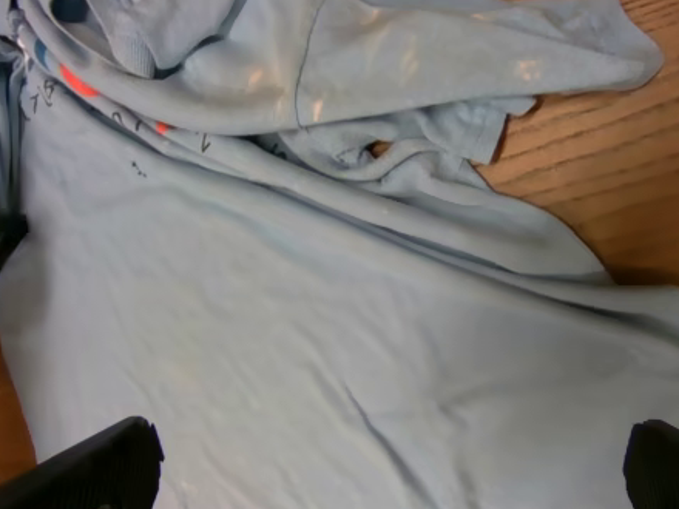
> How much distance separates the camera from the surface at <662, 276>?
219 millimeters
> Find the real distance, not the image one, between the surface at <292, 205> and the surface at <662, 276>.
201 millimeters
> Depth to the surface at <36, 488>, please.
68 millimeters
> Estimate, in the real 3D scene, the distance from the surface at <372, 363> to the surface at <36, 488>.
239 millimeters
